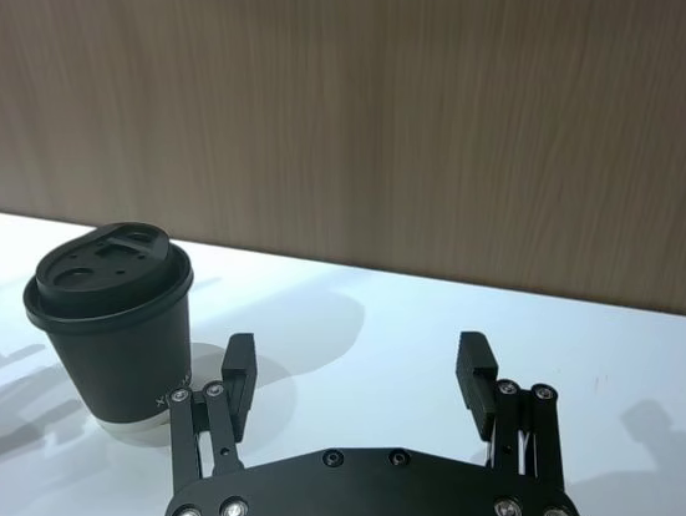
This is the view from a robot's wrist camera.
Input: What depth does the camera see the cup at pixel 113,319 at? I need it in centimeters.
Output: Maybe 23.9 cm.
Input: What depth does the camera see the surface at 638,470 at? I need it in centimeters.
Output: Maybe 27.3 cm.
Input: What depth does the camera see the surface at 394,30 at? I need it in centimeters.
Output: Maybe 35.6 cm.
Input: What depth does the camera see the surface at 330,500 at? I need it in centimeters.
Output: Maybe 10.9 cm.
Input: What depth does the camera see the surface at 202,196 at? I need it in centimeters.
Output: Maybe 48.1 cm.
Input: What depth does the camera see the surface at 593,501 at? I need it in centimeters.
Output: Maybe 25.7 cm.
